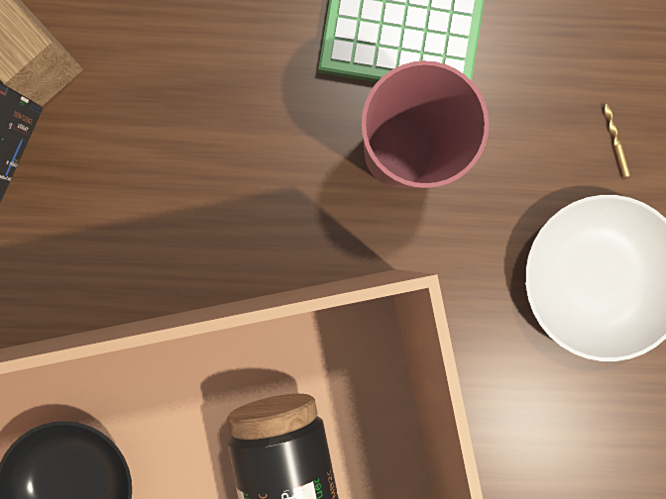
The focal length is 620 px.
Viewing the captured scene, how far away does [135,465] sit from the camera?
523 mm

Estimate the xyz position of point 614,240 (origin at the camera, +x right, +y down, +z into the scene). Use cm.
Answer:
(24.3, -0.8, 54.4)

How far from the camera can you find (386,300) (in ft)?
1.75

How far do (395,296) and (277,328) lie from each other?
0.10m

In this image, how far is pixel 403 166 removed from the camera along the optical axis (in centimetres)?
53.6

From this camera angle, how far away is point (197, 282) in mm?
531

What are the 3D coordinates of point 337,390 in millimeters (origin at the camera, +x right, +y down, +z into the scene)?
(4, 121, 532)

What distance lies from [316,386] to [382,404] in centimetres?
5.8

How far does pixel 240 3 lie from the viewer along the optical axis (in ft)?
1.76

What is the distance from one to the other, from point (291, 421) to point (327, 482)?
0.06 meters

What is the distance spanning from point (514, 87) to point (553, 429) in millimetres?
298

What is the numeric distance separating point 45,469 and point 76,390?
70 mm

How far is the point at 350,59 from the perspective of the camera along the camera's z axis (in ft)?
1.71

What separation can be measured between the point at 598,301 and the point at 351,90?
28.0 cm

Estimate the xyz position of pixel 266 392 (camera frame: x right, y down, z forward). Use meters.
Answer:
(-0.057, 0.122, 0.529)

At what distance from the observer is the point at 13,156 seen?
0.51m

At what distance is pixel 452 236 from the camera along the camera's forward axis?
0.54m

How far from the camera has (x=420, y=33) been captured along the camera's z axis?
1.724 ft
